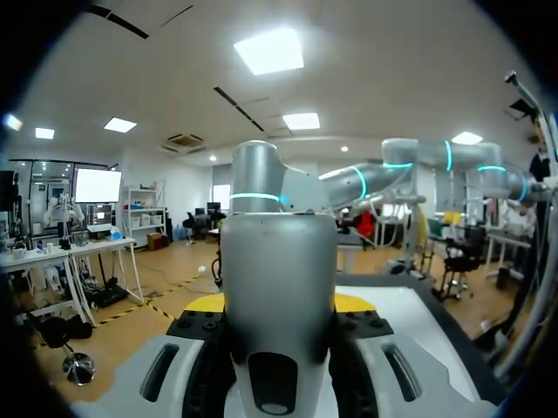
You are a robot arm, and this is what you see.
quick q: the point at (393, 122) farther from cam than the point at (168, 184)?
1. Yes
2. No
2.
From where the camera is, is the point at (403, 299) the more distant one compared to the point at (369, 117)?
1. Yes
2. No
2.
Range to the point at (159, 299)?
1. 1.62 m
2. 3.26 m
1.
